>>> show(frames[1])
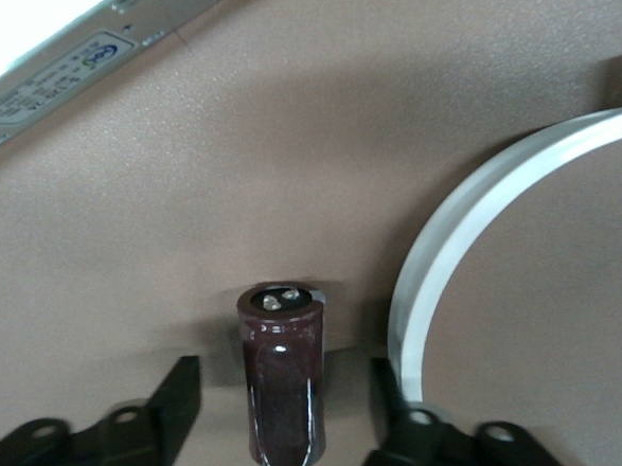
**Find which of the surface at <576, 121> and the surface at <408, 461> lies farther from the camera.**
The surface at <576, 121>

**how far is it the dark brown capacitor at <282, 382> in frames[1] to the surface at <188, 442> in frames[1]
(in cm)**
7.2 cm

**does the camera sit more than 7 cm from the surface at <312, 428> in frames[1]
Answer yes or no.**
Yes

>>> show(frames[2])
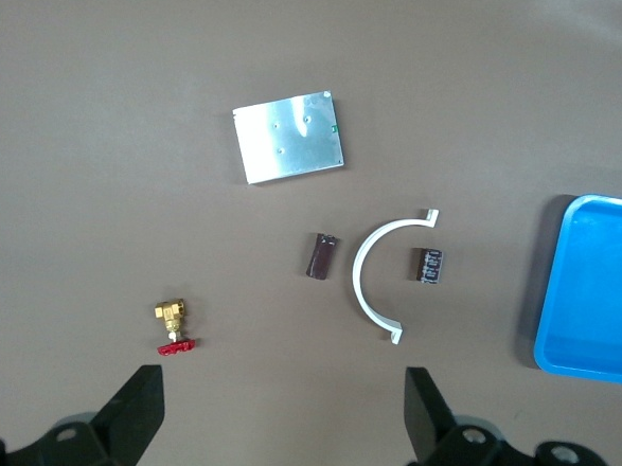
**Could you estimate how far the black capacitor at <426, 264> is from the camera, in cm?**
57.2 cm

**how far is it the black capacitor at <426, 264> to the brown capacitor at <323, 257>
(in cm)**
14.3 cm

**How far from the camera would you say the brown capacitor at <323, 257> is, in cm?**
57.1 cm

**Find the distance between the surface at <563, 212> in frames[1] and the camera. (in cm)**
14.5 cm

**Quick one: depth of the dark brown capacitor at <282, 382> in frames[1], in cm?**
13.1 cm

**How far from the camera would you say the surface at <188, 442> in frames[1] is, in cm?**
17.2 cm

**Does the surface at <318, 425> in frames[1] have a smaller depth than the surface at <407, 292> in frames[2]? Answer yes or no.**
Yes

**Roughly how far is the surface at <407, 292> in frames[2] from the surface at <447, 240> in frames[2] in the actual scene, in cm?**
9.6 cm

